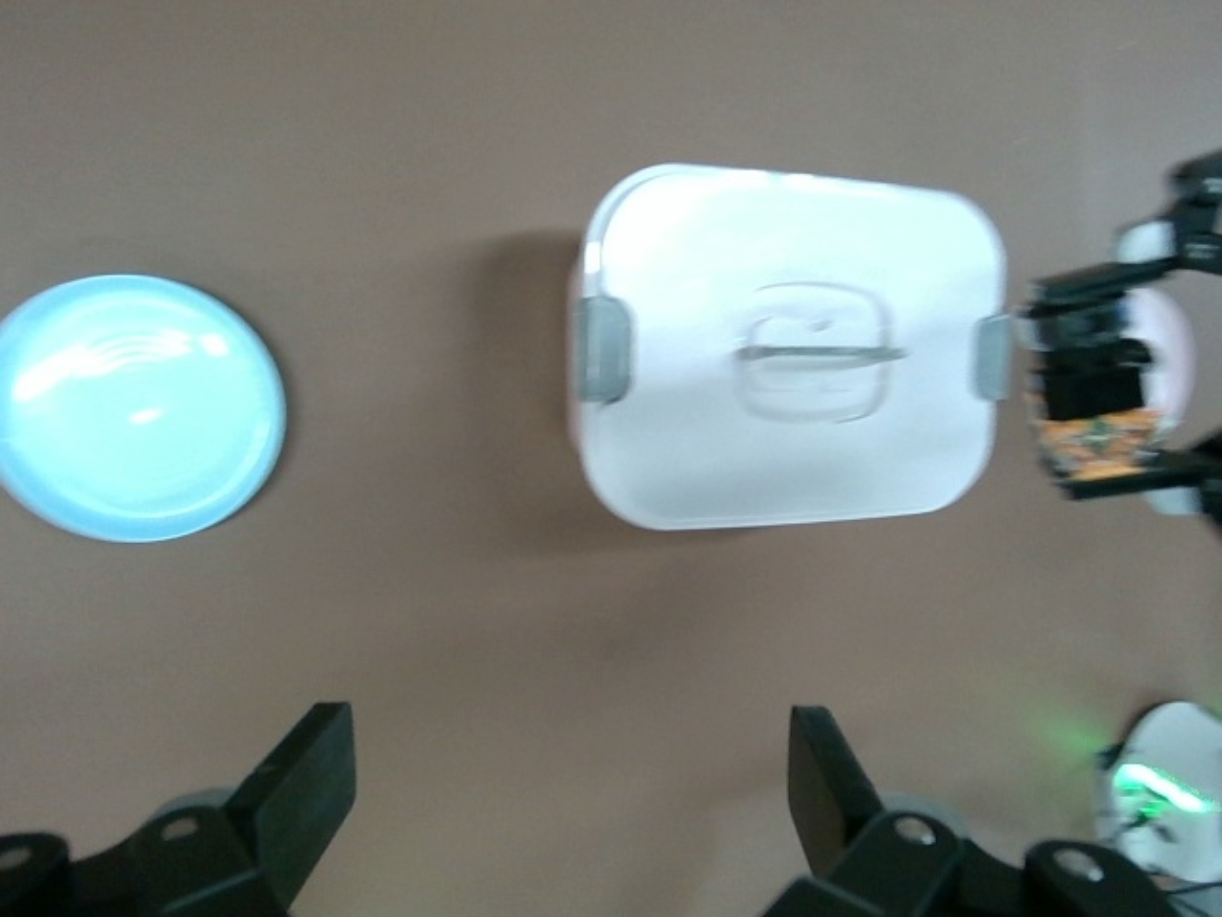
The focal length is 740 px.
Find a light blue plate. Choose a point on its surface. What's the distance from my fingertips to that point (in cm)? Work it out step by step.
Where the fingertips would meet: pixel (570, 746), depth ≈ 16.4 cm
Light blue plate: pixel (142, 396), depth ≈ 51.9 cm
Ahead = object depth − fingertip depth = 51.9 − 16.4 = 35.5 cm
Right of the fingertips ≈ -32.5 cm
Down from the fingertips ≈ -11.2 cm
Straight-line distance = √(ahead² + right² + down²) = √(35.5² + (-32.5)² + (-11.2)²) = 49.4 cm
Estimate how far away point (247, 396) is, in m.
0.537
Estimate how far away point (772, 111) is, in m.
0.642
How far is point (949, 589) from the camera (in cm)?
77.2
